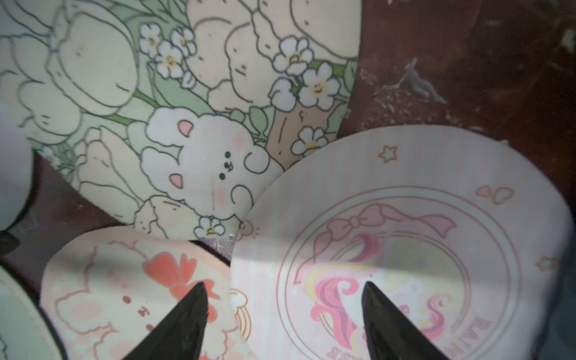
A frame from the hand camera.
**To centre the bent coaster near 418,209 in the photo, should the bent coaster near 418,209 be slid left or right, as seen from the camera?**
left

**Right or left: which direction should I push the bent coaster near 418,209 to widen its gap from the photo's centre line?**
right

